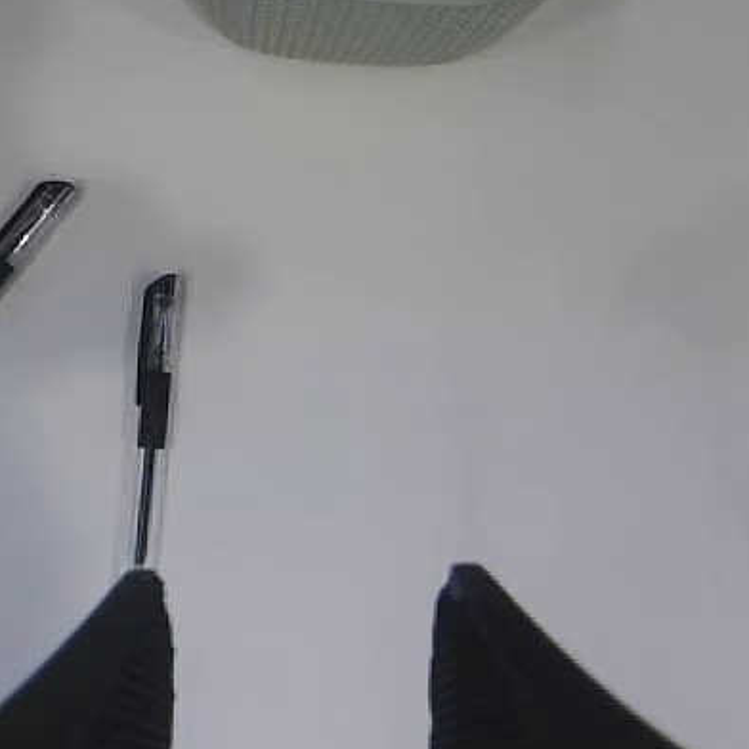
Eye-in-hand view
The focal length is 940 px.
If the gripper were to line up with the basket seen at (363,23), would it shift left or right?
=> right
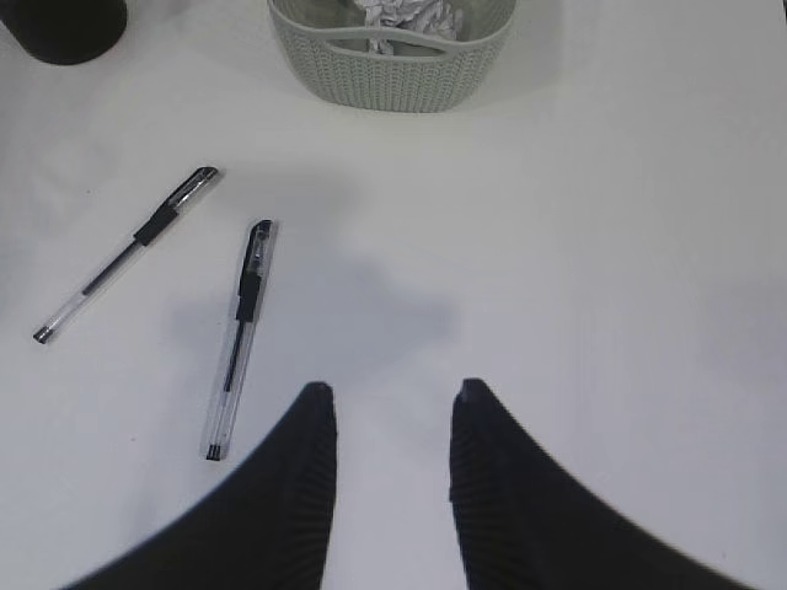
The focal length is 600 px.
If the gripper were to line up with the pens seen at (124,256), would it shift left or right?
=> left
